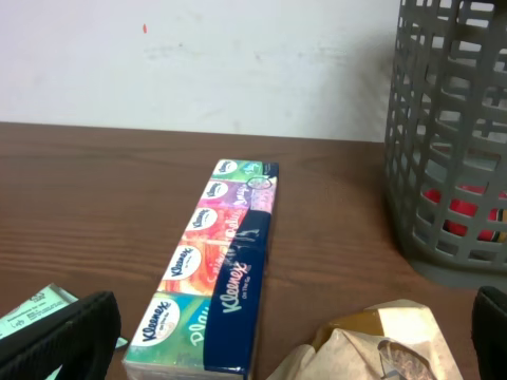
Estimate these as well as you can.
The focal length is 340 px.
In this picture, the long Kleenex pack is left of the gripper or right? left
how far till the fingertips are even with the long Kleenex pack
In cm, please. 7.6
Relative to the claw's center line in the wrist camera, how far up or down is the long Kleenex pack in cm? Use signs: + is up. -10.2
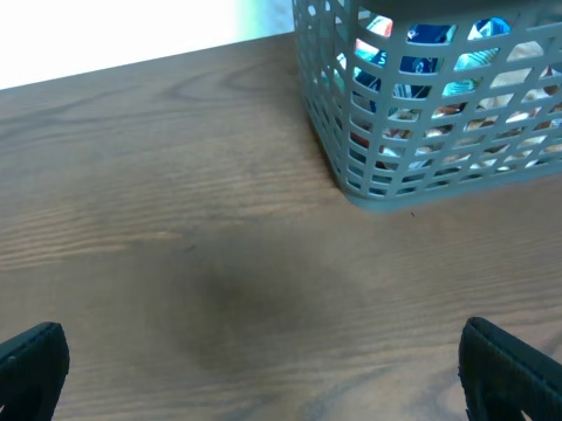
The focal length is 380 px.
In this picture, the basket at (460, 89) is left of the gripper or right? right
how far till the fingertips are even with the basket
In cm, please. 21.0
Relative to the claw's center line in the wrist camera, how far up or down is the basket in cm? Count up as positive. 3.2
